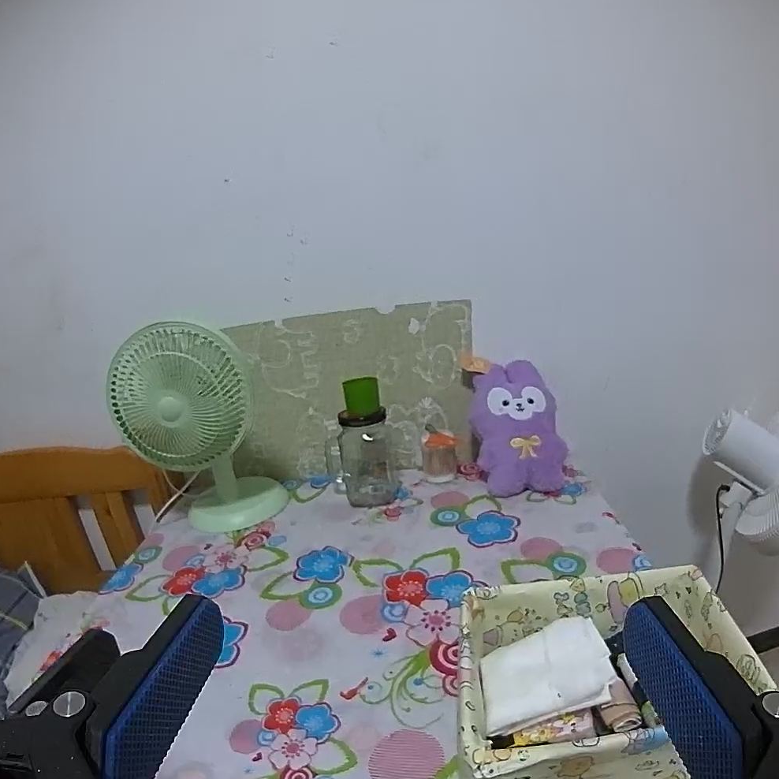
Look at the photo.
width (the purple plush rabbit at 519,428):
0.119 m.
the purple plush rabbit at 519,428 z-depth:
0.716 m.
